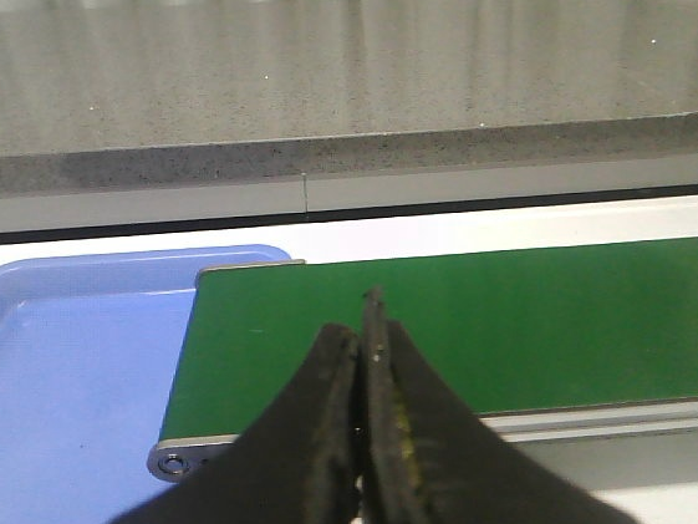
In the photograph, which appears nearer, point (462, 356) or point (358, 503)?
point (358, 503)

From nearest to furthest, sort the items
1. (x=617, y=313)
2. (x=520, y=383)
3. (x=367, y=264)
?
1. (x=520, y=383)
2. (x=617, y=313)
3. (x=367, y=264)

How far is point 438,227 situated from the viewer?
23.94 inches

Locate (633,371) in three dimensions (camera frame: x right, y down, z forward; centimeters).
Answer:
(16.0, 6.1, 34.6)

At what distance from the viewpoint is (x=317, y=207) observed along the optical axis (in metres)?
0.62

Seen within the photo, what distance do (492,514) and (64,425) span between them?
0.41 m

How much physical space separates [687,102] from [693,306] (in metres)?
0.31

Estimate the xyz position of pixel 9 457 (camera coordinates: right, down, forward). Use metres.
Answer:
(-0.212, 0.121, 0.396)

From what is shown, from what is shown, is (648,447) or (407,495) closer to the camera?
(407,495)

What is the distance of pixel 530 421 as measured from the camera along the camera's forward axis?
1.075ft

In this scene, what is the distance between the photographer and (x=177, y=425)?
1.084 feet

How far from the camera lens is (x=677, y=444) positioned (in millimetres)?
392

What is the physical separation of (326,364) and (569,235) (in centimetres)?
53.3

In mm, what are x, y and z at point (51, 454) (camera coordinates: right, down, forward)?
(-185, 119, 395)

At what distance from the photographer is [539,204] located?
2.072ft

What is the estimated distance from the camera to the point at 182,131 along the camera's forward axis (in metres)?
0.59

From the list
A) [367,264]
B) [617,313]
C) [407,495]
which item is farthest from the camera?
[367,264]

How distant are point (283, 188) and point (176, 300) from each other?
0.16 m

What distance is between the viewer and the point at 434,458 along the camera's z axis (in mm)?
72

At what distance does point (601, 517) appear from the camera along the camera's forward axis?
0.205ft

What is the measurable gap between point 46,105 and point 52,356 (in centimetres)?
32.8

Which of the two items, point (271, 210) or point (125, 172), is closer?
point (125, 172)

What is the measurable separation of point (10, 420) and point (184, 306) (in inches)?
5.68
